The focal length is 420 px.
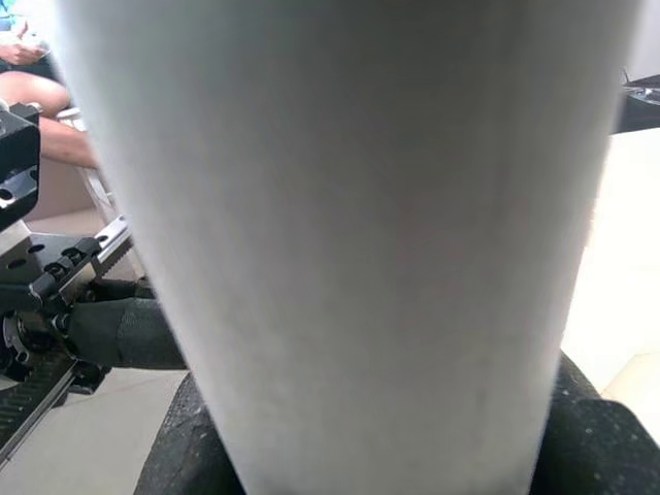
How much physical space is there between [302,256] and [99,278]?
0.500 feet

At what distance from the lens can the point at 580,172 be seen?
0.154ft

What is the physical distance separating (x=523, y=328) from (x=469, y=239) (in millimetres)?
15

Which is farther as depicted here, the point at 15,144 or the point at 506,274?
the point at 15,144

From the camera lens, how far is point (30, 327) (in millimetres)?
154

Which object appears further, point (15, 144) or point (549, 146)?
point (15, 144)

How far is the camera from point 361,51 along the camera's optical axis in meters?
0.040

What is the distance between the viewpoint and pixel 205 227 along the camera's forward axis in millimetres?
49

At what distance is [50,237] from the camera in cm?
16.8

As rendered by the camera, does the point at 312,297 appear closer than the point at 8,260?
Yes

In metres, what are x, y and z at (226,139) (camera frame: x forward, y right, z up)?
(0.044, -0.011, 0.011)

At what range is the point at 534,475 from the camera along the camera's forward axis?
2.40 inches

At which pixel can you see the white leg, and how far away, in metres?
[350, 228], 0.047 metres

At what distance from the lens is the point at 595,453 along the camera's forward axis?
0.189ft

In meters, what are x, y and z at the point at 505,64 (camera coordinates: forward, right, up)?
(0.041, 0.017, 0.018)

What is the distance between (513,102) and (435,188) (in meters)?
0.011

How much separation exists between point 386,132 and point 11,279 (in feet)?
0.518

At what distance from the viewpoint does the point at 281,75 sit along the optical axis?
0.041m
